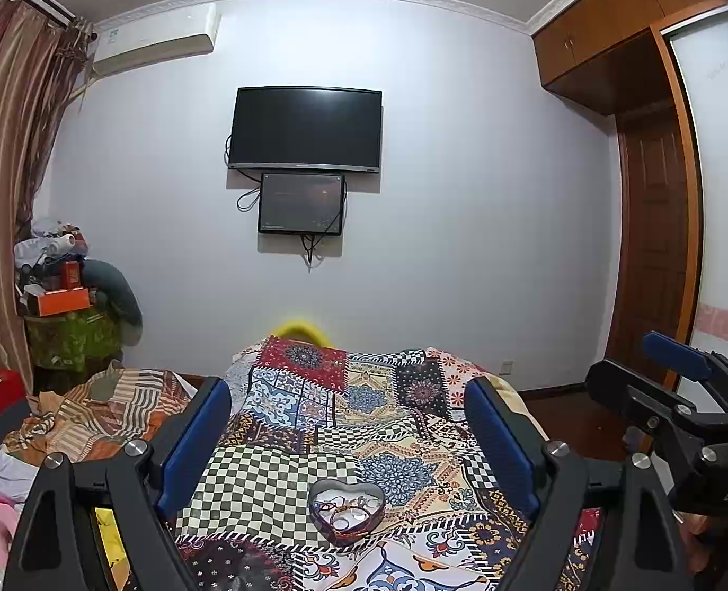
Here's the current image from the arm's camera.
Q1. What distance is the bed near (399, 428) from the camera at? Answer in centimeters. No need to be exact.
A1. 59 centimeters

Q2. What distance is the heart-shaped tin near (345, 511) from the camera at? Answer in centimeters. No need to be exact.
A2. 35 centimeters

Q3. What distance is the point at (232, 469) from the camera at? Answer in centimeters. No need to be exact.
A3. 40 centimeters

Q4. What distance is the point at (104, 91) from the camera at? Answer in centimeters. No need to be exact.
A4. 121 centimeters

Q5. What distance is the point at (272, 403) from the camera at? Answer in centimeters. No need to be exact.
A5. 67 centimeters

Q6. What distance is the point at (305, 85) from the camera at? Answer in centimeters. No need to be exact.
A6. 141 centimeters

